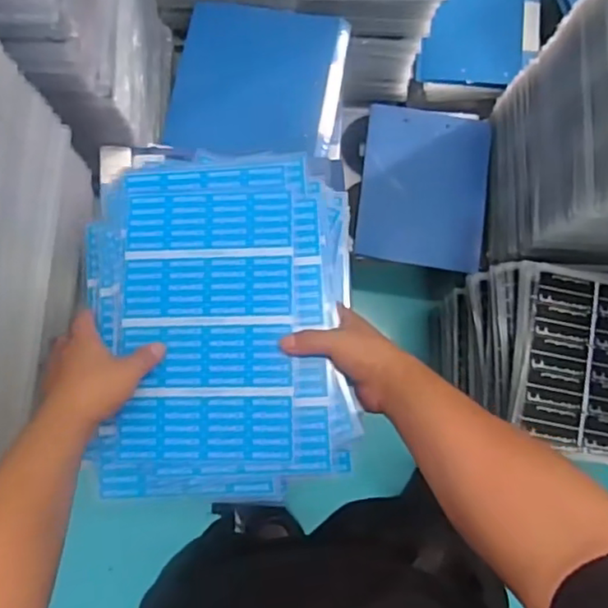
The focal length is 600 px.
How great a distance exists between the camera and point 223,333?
57.8 cm

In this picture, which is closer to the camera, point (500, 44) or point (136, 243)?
point (136, 243)

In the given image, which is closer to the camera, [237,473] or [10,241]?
[10,241]

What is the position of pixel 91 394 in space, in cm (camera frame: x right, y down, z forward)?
(-17.3, 7.4, 49.0)

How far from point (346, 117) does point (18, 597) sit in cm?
99.2

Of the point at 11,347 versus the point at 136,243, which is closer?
the point at 11,347

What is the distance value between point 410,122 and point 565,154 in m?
0.369

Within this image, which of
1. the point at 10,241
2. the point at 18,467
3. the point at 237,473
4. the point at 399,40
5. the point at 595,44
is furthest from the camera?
the point at 399,40

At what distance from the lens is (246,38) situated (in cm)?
93.9

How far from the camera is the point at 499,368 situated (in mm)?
976

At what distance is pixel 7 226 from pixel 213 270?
190 mm

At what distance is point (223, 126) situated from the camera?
2.925ft

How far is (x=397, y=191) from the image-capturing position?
1.181 meters

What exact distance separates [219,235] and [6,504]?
0.310 metres

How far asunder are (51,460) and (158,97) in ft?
2.135

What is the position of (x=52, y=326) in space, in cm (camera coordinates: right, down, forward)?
(-24.4, 2.2, 58.5)

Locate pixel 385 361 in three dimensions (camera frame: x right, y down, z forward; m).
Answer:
(0.072, 0.051, 0.537)

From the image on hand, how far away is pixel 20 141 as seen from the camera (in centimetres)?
48.9

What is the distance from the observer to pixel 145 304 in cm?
59.1

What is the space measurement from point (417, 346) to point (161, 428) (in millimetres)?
893

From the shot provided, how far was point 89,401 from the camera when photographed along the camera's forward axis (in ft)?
1.594

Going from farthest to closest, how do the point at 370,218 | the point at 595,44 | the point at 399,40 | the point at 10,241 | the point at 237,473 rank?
the point at 370,218
the point at 399,40
the point at 595,44
the point at 237,473
the point at 10,241

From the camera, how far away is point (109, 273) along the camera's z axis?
60.8 centimetres
